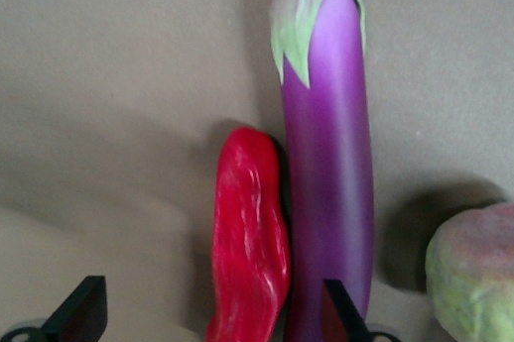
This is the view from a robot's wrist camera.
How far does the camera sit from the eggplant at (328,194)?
6.4 inches
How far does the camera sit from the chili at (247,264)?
7.0 inches
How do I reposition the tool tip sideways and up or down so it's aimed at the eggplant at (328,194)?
1.9 inches to the right, 1.8 inches up
